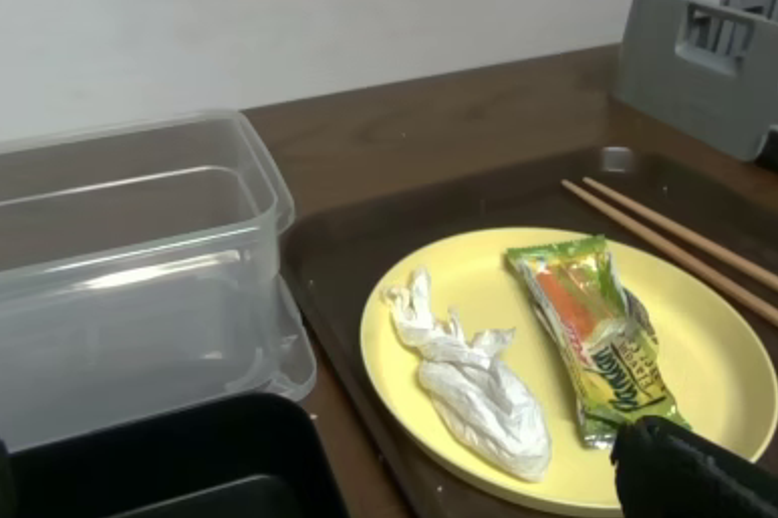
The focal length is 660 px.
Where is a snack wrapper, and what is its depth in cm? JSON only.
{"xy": [591, 313], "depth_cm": 34.2}
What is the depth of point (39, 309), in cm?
25.2
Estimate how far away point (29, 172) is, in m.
0.349
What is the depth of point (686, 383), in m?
0.306
